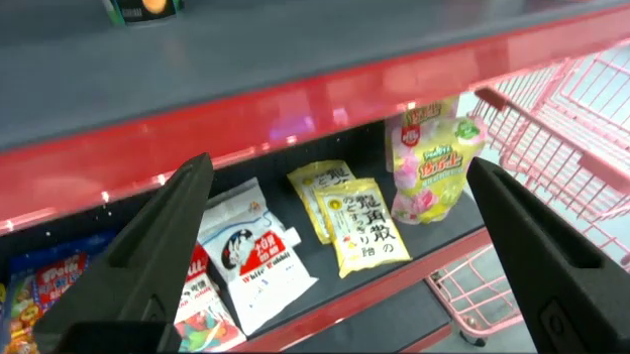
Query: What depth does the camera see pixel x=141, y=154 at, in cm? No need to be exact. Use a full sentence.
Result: The distance between the lens and pixel x=141, y=154 is 20 centimetres.
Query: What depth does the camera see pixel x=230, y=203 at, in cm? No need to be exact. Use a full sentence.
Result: The distance between the lens and pixel x=230, y=203 is 60 centimetres.
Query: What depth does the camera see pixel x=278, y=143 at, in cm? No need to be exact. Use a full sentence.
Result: The distance between the lens and pixel x=278, y=143 is 23 centimetres.
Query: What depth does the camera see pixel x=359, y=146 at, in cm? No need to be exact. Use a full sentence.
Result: The distance between the lens and pixel x=359, y=146 is 76 centimetres.
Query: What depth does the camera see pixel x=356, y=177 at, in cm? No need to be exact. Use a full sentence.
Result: The distance between the lens and pixel x=356, y=177 is 72 centimetres.
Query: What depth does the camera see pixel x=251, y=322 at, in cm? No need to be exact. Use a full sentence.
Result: The distance between the lens and pixel x=251, y=322 is 51 centimetres.
